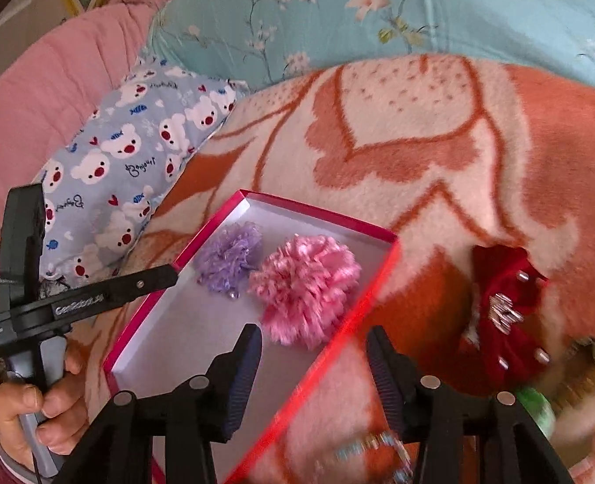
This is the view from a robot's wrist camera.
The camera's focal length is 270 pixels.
Of the spot at (407,340) and the spot at (219,389), the one nearer the lens is the spot at (219,389).
Weighing the spot at (398,291) against the spot at (316,104) for camera distance, the nearer is the spot at (398,291).
From where the picture was taken, the spot at (220,248) is about 269 mm away.
